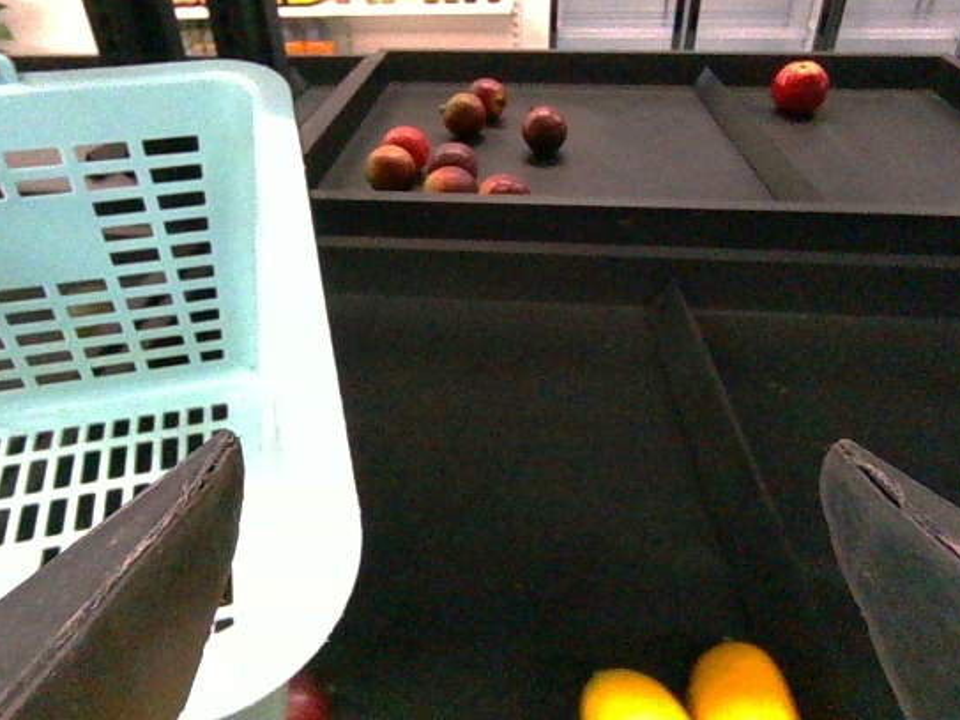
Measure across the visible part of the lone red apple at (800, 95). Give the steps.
True size ≈ 10.2 cm
Edge pixels: (800, 61), (800, 119)
Size in the image = 119 - 61 = 58 px
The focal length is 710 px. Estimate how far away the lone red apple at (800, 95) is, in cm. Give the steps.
Distance = focal length · true size / size in the image = 710 · 10.2 / 58 = 124.9 cm
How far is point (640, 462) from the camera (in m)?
0.636
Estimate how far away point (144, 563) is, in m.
0.074
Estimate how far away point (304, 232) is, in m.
0.255
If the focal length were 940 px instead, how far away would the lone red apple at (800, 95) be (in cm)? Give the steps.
Distance = focal length · true size / size in the image = 940 · 10.2 / 58 = 165.3 cm
